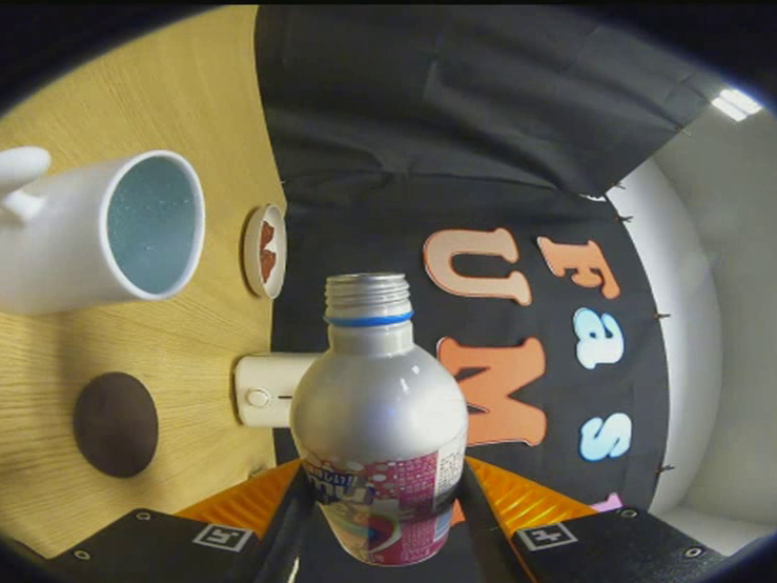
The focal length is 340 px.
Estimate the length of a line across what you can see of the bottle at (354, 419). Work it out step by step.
Physical span ~ 6.2 cm
Endpoints: (290, 419), (467, 419)
Apparent span = 467 - 290 = 177 px
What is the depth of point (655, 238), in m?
1.05
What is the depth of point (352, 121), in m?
0.67
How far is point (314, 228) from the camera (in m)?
0.85
